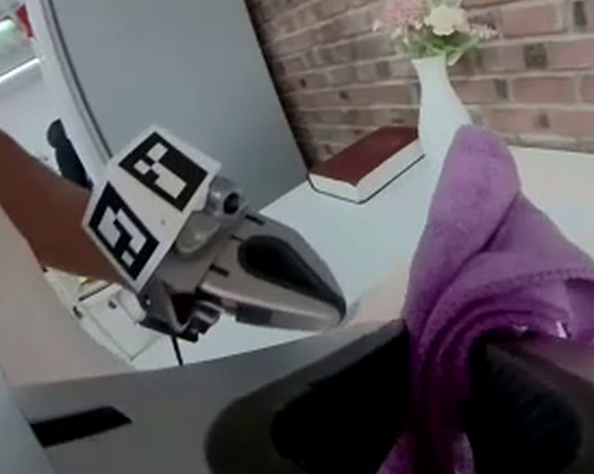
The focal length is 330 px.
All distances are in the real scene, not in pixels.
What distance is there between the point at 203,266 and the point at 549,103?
0.547m

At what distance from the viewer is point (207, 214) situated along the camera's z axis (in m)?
0.269

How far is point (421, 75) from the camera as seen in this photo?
479 millimetres

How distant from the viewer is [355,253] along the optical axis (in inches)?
19.10

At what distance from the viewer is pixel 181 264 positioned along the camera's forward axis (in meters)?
0.250

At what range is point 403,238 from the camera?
0.460 meters

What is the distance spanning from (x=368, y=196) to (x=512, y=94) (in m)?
0.324

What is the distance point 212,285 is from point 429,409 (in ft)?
0.585

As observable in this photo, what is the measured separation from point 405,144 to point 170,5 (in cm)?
74.9

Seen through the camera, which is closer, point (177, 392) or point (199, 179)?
point (177, 392)

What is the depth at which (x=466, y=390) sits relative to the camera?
9.7 cm

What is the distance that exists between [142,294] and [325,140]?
928 mm

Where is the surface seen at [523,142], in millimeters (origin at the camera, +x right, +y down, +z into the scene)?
(409, -165, 490)

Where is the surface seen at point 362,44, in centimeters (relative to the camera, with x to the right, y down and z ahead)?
(12.8, -45.0, 68.8)

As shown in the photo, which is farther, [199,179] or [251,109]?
[251,109]

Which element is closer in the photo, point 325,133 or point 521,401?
point 521,401

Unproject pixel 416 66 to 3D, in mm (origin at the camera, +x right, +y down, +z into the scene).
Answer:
(184, -281, 471)

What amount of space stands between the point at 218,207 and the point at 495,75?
1.668 ft

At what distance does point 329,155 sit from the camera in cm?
112.0

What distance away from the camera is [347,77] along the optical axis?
2.642 feet

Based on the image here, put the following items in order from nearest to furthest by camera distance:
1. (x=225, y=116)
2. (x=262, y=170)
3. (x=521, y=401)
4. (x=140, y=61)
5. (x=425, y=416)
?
(x=521, y=401), (x=425, y=416), (x=140, y=61), (x=225, y=116), (x=262, y=170)

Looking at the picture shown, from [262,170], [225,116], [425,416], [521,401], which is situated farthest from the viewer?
[262,170]

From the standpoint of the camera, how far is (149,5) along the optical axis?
30.43 inches
